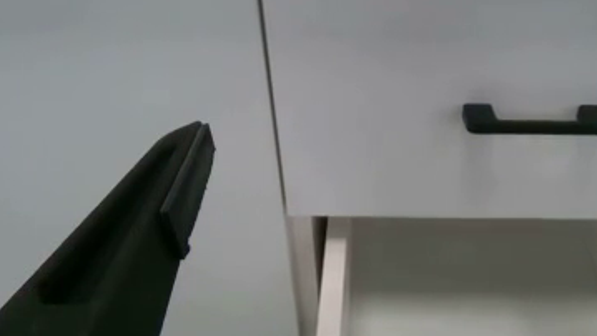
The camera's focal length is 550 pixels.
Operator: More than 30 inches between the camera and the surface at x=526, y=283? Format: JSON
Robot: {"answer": false}
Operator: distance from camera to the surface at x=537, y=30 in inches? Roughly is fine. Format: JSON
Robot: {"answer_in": 13}
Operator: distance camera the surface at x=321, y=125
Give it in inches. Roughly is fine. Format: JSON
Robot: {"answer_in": 15}
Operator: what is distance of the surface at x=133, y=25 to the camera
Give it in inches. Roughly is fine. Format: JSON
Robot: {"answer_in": 14}
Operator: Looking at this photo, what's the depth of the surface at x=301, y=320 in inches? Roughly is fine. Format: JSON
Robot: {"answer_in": 21}
